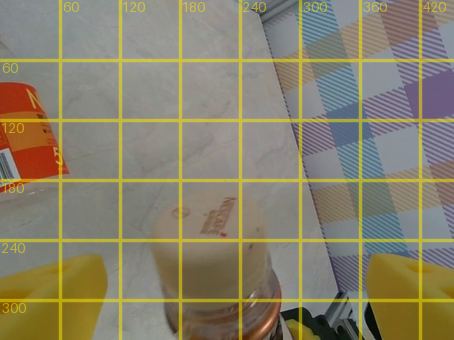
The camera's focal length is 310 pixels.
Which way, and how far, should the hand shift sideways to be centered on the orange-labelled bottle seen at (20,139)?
left: 15.1 centimeters

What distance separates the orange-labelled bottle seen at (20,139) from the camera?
21.4 centimeters

